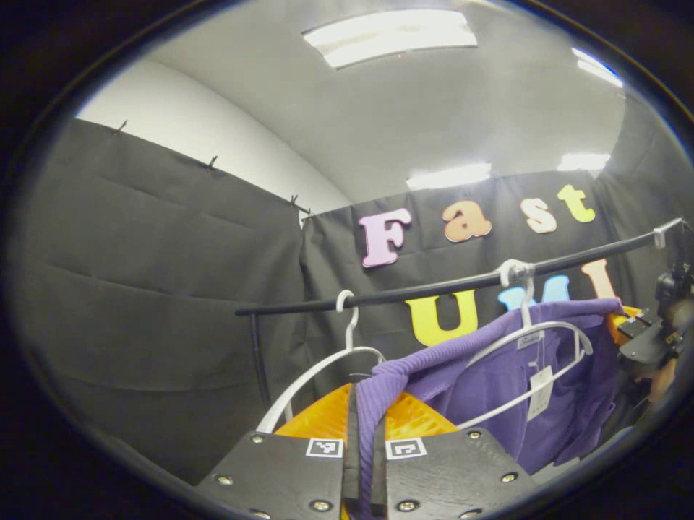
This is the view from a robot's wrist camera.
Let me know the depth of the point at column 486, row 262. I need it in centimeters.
91.2 centimeters

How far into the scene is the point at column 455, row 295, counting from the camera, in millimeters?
913 millimeters

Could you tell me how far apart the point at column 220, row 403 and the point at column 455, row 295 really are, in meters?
1.066 meters

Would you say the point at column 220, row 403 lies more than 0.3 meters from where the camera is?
Yes

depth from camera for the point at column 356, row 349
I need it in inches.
12.9 inches

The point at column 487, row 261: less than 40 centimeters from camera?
No

